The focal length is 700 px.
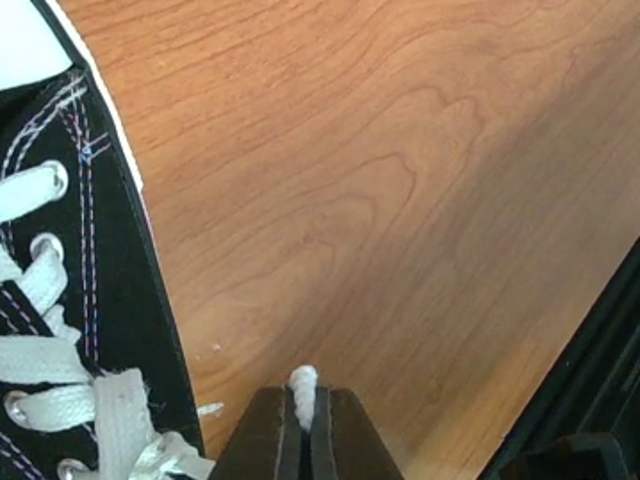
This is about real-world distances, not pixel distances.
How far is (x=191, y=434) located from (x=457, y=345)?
0.514ft

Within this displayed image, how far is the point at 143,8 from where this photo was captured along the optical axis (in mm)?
213

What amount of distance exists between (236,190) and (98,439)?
11.3cm

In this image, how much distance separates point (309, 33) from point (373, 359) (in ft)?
0.42

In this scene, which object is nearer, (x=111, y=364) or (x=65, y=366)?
(x=65, y=366)

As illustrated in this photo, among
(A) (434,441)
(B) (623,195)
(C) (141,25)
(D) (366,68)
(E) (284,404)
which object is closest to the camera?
(E) (284,404)

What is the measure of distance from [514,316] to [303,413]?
0.27 m

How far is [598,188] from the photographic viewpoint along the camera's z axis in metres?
0.41

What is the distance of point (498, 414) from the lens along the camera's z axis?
0.33m

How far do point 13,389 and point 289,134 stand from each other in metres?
0.14

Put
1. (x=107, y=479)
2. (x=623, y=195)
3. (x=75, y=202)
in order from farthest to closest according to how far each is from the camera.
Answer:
(x=623, y=195) → (x=75, y=202) → (x=107, y=479)

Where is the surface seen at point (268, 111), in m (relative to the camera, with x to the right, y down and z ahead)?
(-0.019, -0.046, 0.246)

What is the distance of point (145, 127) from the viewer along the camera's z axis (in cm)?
21.3

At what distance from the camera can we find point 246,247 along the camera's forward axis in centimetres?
23.8

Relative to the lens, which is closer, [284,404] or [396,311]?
[284,404]

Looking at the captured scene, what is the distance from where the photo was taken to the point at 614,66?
1.420 feet

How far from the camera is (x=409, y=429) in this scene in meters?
0.29

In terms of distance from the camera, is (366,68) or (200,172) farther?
(366,68)

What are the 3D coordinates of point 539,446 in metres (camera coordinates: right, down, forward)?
(0.106, 0.100, 0.351)

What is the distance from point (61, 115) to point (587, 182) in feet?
1.06

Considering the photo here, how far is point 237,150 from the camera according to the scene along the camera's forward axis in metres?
0.24

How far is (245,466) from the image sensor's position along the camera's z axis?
7.3cm

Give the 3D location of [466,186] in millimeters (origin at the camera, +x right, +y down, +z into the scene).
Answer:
(67, -25, 323)
